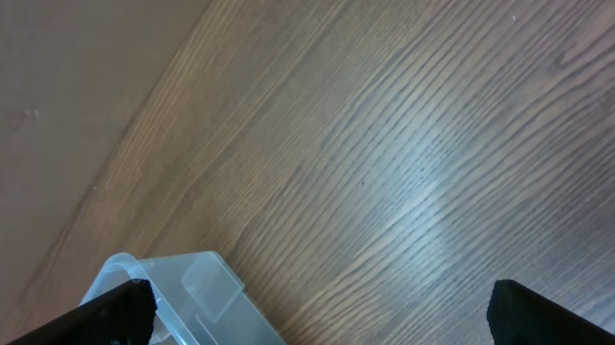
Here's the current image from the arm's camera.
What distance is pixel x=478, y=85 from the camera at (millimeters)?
331 millimeters
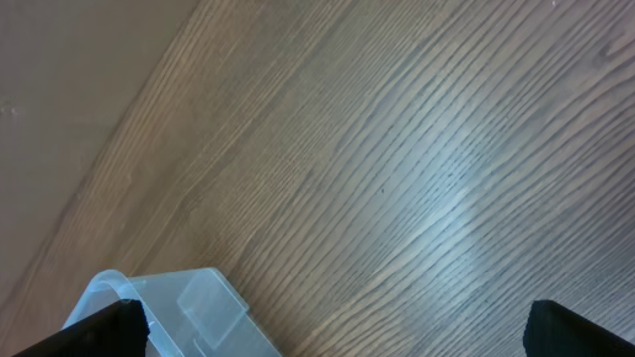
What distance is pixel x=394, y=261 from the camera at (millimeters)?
374 millimeters
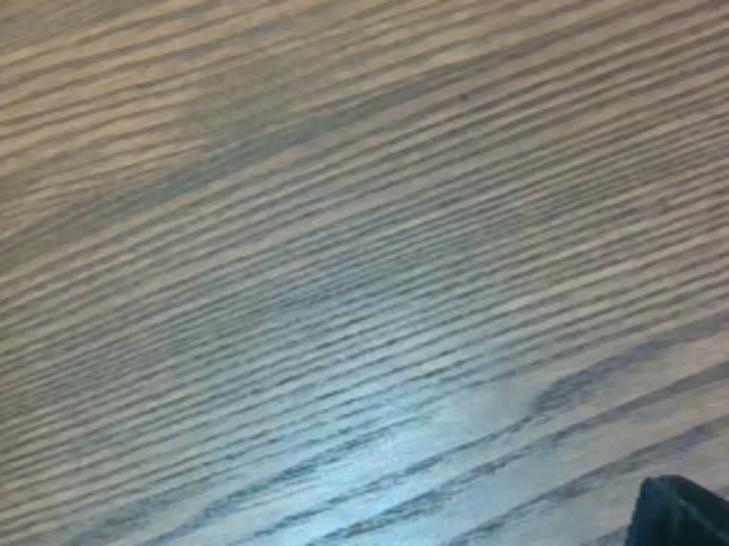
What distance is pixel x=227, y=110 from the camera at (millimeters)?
238 millimeters
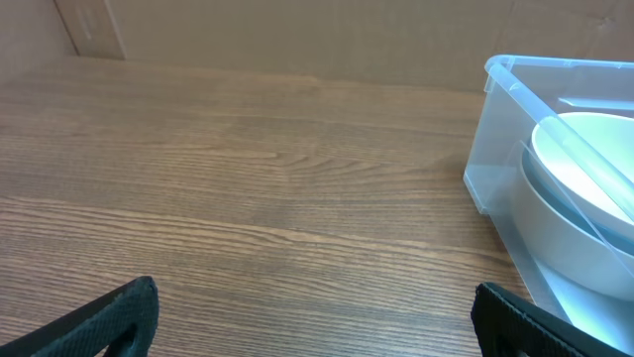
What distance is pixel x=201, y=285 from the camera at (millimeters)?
262 millimeters
